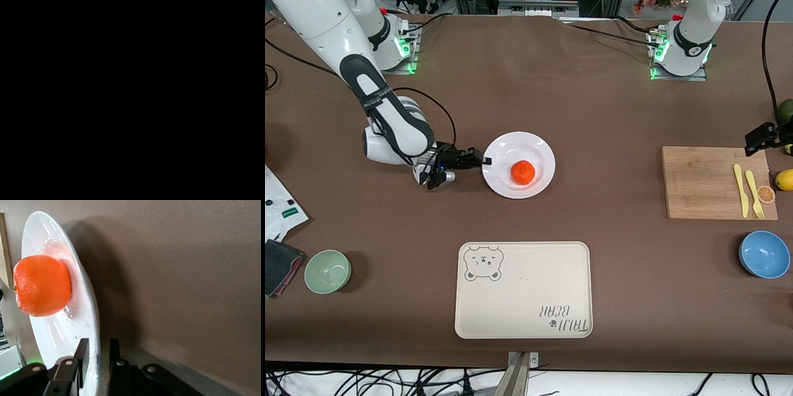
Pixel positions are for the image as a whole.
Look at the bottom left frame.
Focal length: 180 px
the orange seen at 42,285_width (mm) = 63
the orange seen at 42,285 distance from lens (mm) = 189
